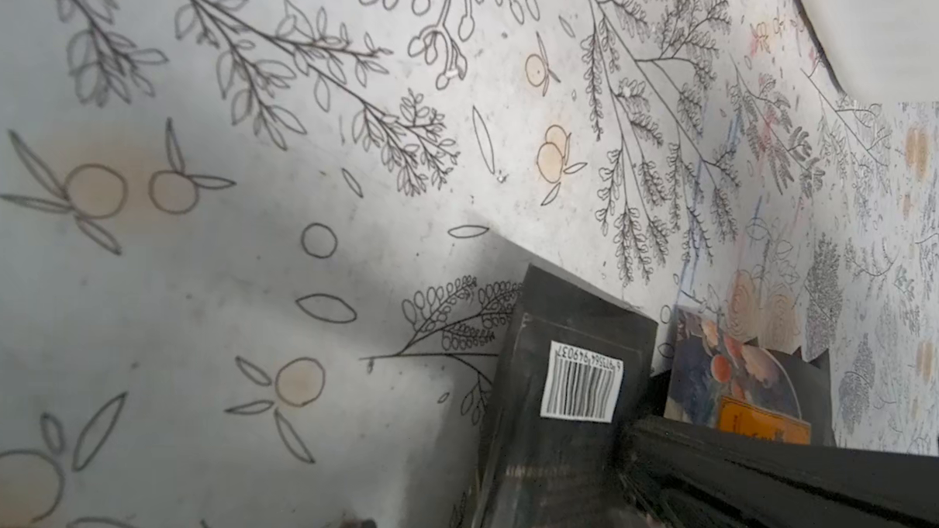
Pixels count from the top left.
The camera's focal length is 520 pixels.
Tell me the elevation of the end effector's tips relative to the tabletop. The drop is 1.8 cm.
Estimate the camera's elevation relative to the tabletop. It's 8.7 cm up.
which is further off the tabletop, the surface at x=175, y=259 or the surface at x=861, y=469 The surface at x=861, y=469 is higher.
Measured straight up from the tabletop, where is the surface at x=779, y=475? Its height is 4.1 cm.
